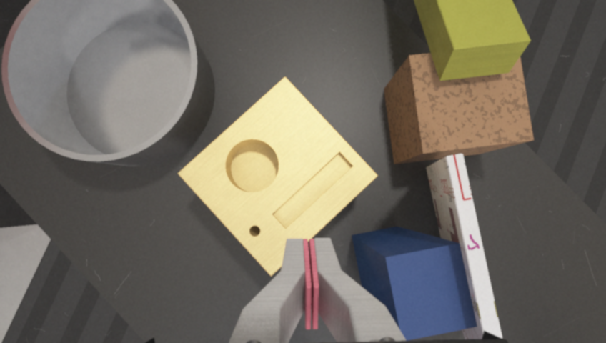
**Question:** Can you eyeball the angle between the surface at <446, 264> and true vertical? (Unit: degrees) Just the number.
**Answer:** 90

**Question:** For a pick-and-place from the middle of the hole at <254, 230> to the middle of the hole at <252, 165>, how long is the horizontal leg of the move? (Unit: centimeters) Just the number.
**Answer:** 4

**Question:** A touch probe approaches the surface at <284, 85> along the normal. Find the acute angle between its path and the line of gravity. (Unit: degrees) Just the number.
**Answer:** 0

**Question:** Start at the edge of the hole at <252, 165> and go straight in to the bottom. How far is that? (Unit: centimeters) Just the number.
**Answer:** 2

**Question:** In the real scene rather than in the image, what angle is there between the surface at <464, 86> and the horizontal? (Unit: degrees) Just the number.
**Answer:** 0

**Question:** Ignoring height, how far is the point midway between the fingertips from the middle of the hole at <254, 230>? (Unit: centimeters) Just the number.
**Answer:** 3

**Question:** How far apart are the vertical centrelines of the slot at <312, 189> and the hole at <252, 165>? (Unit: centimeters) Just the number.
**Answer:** 4

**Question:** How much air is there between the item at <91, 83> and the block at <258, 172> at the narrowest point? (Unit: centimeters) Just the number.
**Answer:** 3

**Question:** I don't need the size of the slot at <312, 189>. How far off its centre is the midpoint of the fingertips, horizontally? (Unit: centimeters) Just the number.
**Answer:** 3

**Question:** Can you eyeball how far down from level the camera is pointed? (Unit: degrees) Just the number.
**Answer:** 86

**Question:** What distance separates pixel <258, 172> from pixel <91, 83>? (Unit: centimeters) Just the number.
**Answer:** 17

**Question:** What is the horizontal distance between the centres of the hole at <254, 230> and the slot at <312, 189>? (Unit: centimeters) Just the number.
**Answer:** 4

